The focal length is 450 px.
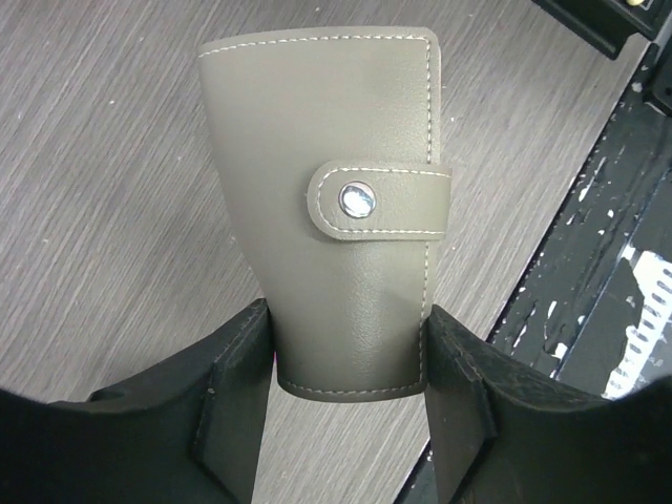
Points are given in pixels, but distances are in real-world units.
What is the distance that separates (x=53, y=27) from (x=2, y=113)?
6.2 centimetres

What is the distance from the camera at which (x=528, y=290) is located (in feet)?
1.112

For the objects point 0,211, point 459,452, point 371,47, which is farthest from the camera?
point 0,211

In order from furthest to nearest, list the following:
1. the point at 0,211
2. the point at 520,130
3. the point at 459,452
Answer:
the point at 520,130
the point at 0,211
the point at 459,452

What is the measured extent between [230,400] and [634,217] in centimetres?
36.9

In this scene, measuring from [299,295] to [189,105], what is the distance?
0.221 m

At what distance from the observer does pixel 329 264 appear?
12.1cm

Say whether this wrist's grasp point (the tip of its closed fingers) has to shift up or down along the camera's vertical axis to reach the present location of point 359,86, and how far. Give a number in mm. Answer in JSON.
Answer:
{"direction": "up", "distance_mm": 61}

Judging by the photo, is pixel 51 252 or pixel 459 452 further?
pixel 51 252

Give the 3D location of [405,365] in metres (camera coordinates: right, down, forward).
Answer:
(0.020, 0.032, 0.129)

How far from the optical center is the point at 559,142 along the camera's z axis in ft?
1.111

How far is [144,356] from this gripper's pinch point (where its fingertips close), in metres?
0.204

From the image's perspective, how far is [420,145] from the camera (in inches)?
4.61

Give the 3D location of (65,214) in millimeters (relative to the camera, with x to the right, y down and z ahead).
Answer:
(-170, -24, 290)

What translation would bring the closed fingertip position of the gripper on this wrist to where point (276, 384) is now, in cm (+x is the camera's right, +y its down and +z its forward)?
(-4.3, 7.3, 16.6)

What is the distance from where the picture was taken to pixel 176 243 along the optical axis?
301 mm

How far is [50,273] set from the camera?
0.290 meters

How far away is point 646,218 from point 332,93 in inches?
13.42

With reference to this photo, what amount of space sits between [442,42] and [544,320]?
0.221 metres

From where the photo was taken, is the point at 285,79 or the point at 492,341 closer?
the point at 285,79

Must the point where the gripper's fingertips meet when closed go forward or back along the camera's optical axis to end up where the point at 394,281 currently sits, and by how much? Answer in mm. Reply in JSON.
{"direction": "back", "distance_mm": 27}

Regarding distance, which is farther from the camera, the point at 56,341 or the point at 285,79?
the point at 56,341

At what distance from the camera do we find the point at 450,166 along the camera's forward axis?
32.7 centimetres

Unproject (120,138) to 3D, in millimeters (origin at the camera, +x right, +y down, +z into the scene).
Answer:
(-137, -73, 293)

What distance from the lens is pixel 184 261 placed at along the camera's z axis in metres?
0.302

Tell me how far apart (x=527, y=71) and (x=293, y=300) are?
0.297 metres

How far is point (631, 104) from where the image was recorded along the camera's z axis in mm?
346
